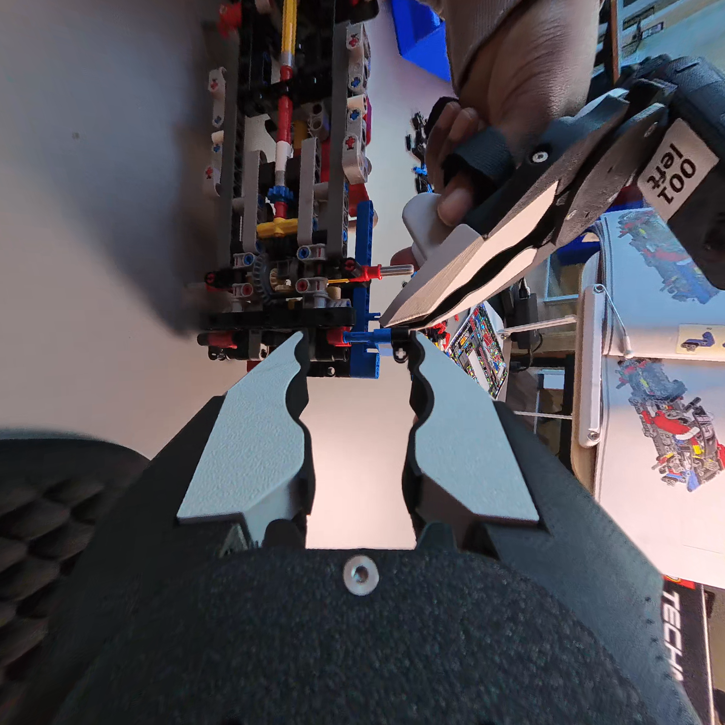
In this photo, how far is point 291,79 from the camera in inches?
6.02

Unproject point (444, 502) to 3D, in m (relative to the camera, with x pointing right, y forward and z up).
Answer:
(0.018, 0.067, -0.031)

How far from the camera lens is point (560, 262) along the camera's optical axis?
174.36 inches

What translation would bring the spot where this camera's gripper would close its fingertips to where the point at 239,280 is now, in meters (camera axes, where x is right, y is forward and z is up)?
(-0.064, 0.005, 0.028)

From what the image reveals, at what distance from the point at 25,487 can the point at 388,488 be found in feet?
0.924

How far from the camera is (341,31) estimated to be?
149 millimetres

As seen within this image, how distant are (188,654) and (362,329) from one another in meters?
0.139

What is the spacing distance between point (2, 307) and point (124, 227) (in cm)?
6.4

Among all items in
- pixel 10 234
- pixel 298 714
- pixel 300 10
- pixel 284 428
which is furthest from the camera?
pixel 300 10

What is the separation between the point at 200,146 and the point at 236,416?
0.633 feet

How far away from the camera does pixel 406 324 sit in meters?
0.173

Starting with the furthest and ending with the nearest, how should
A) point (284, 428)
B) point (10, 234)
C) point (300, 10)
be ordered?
1. point (300, 10)
2. point (10, 234)
3. point (284, 428)

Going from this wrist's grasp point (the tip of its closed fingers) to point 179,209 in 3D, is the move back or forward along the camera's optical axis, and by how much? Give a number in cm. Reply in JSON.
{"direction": "forward", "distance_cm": 2.8}

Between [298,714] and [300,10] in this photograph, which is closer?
[298,714]

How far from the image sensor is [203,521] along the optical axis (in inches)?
2.41

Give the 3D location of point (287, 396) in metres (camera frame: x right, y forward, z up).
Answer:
(-0.023, 0.093, -0.010)

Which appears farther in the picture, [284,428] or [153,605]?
[284,428]

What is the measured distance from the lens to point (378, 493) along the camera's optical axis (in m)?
0.322

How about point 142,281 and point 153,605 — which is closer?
point 153,605

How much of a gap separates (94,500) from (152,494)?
0.364 feet

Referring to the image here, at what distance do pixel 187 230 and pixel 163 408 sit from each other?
107 millimetres

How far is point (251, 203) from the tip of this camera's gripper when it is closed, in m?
0.088

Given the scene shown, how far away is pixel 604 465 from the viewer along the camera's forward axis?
0.364 metres

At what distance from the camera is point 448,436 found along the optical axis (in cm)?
8.0

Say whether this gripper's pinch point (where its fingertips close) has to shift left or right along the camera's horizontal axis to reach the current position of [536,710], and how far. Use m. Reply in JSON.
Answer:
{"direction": "right", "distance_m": 0.021}

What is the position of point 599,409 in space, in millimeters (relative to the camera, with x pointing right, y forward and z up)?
(290, 371, -58)

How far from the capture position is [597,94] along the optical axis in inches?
104.47
